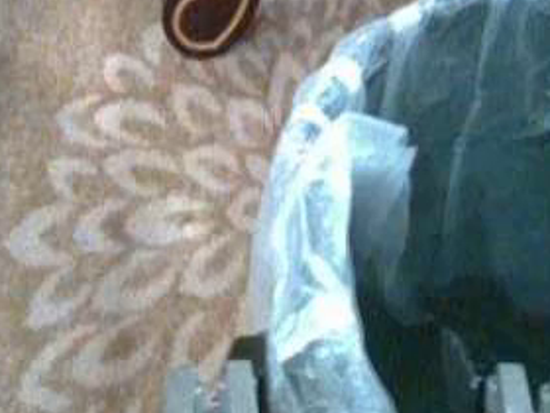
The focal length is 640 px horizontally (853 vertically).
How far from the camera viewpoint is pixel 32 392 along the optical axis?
1.571ft

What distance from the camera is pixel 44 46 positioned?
2.107 feet

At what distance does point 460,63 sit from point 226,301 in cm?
27.7

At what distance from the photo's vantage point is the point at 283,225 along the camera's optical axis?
0.659 feet

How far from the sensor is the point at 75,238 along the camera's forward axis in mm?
538

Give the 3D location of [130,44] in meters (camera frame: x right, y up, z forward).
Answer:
(-0.142, 0.122, 0.643)

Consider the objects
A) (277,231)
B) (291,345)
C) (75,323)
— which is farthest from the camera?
(75,323)

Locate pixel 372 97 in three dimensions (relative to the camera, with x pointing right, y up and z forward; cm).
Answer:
(4.2, 3.5, 26.7)

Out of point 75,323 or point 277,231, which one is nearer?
point 277,231

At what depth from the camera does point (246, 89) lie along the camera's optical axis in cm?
61.5

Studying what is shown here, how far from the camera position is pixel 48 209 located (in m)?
0.55

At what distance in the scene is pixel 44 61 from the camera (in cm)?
63.1

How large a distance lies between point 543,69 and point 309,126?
0.13 m

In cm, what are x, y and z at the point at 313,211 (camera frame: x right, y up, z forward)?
(1.2, -0.1, 20.0)

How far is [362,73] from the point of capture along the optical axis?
25.3 centimetres

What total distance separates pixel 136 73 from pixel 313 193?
0.46 meters

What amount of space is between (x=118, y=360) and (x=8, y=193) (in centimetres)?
16.1

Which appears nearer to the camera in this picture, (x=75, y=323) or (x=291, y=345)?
(x=291, y=345)

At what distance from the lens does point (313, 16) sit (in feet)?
2.17

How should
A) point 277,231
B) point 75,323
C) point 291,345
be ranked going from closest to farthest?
point 291,345, point 277,231, point 75,323

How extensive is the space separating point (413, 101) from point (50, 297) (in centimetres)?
33.8
